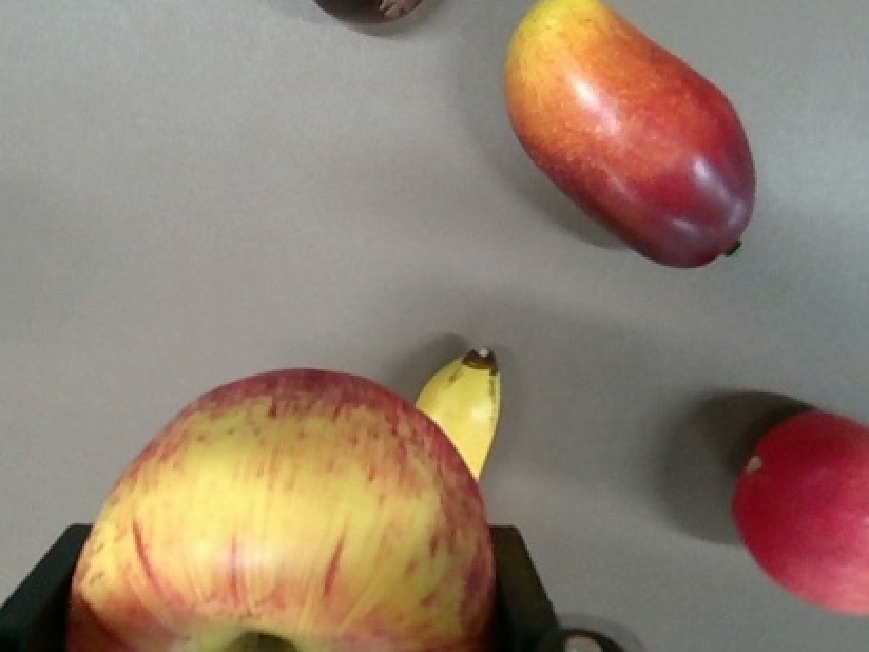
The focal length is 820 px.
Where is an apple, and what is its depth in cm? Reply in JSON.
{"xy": [281, 608], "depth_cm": 11.2}
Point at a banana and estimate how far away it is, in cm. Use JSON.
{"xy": [458, 397], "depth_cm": 34.6}
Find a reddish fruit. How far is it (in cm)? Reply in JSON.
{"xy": [844, 513], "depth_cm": 30.8}
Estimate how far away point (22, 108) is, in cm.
36.8
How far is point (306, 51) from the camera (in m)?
0.354
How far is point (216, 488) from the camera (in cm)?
11.8
